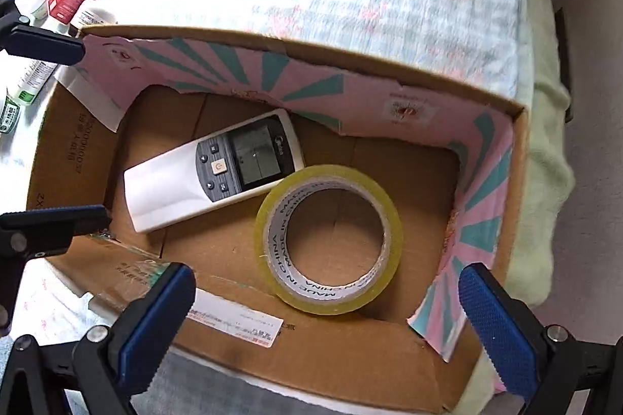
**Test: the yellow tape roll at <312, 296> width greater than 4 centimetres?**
yes

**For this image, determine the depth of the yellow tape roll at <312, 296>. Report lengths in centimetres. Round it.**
19 centimetres

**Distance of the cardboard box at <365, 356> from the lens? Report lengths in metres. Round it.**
0.16 metres

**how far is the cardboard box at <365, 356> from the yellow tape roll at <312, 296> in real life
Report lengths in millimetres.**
52 millimetres

